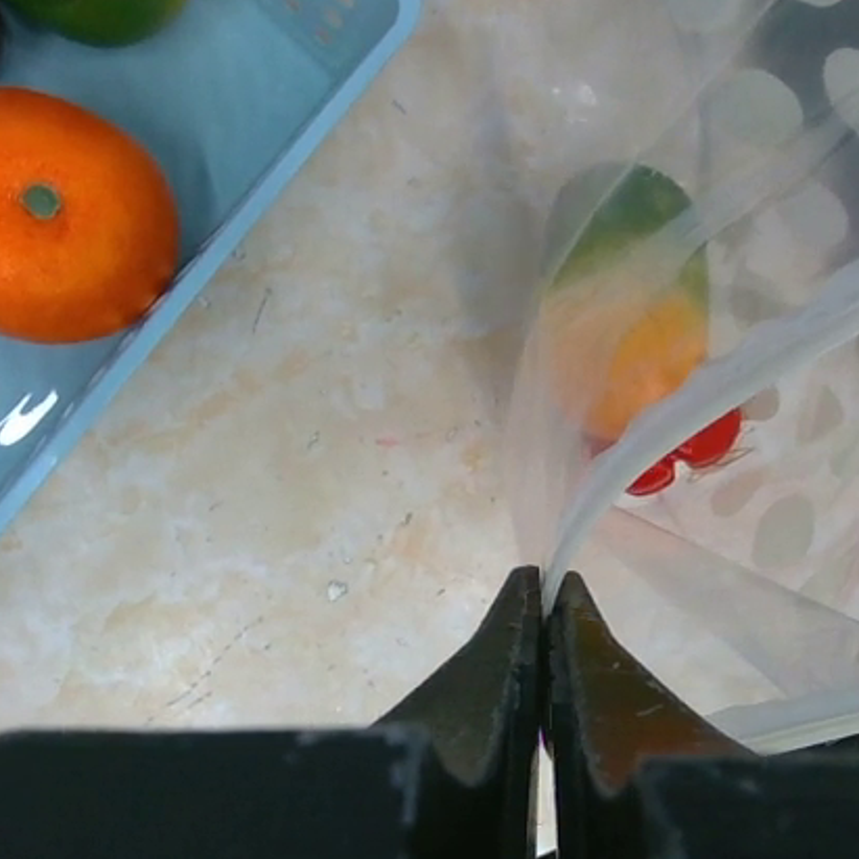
**Question:** If the orange toy fruit @ [38, 216] were pushed a little toward the left edge of the frame, would it get farther from the centre?
**Answer:** yes

**Question:** Cropping in from just one edge, from which edge, bottom or top, would the green fruit @ [95, 15] survive longer than the orange toy fruit @ [38, 216]?
**Answer:** bottom

